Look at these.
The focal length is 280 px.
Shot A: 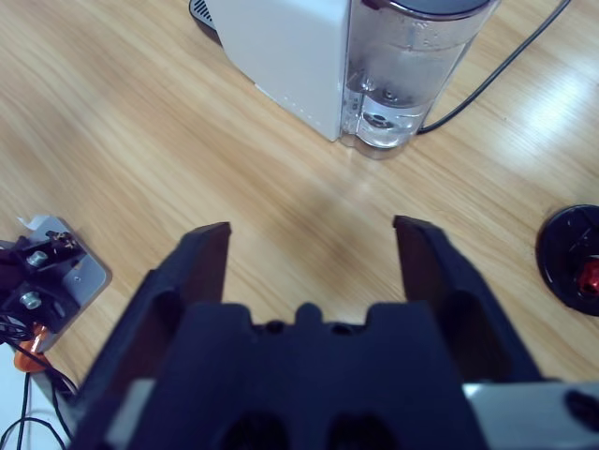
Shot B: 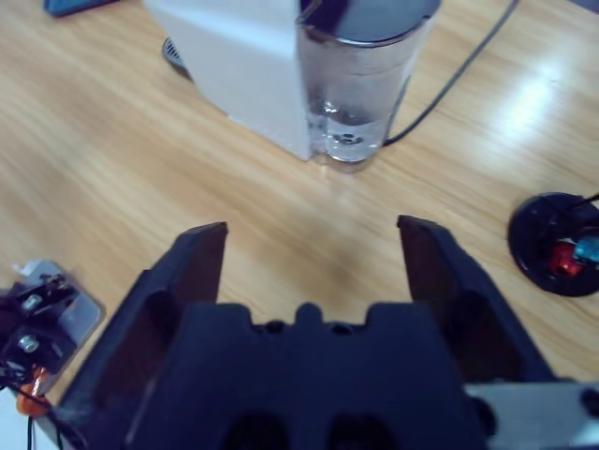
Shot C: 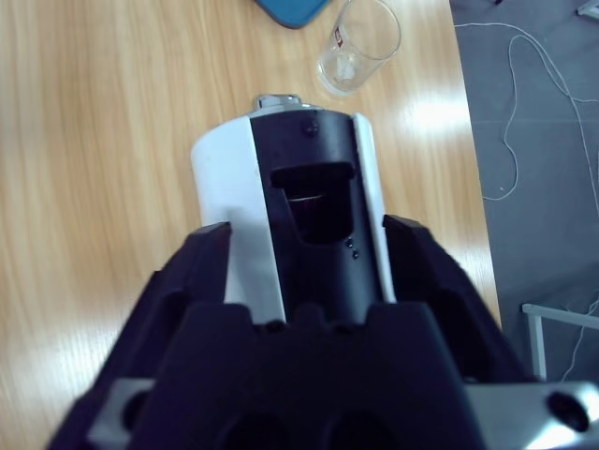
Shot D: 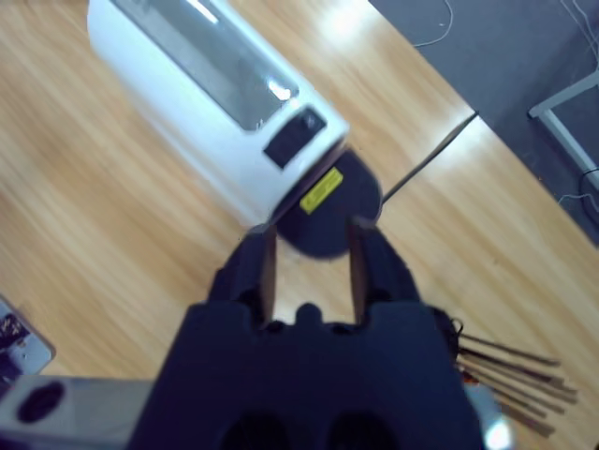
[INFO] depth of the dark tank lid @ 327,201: 24 cm
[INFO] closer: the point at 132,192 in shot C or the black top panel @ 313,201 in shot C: the black top panel @ 313,201 in shot C
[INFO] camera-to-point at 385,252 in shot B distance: 30 cm
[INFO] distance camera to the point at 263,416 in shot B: 4 cm
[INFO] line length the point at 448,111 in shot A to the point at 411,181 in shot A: 10 cm
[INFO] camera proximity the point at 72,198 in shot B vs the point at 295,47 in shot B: the point at 295,47 in shot B
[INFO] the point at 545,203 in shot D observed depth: 49 cm
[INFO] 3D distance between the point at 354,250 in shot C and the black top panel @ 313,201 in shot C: 3 cm
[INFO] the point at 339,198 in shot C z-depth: 13 cm
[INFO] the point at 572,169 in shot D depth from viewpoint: 147 cm
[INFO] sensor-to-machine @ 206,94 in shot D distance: 19 cm
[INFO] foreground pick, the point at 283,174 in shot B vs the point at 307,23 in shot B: the point at 307,23 in shot B
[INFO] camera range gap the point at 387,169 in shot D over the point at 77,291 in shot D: 10 cm
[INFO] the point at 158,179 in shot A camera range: 32 cm
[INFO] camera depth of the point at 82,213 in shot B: 34 cm
